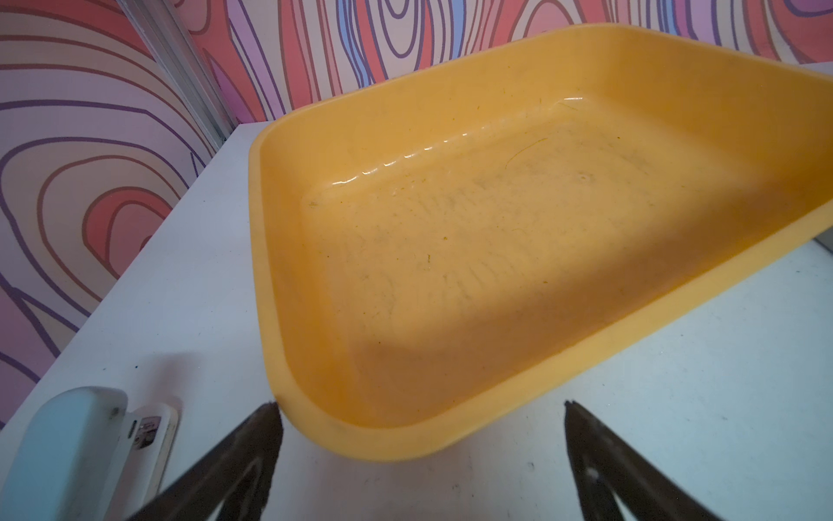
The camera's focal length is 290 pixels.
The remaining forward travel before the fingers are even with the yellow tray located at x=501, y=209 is 16.0 cm.
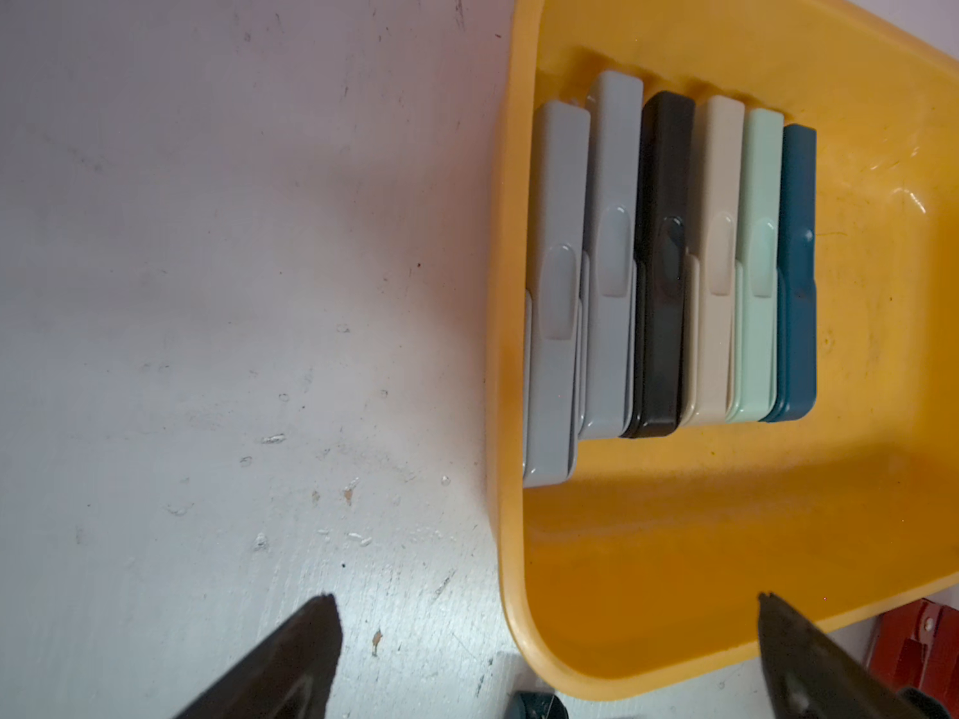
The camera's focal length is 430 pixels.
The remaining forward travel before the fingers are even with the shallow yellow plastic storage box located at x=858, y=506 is 16.0 cm.
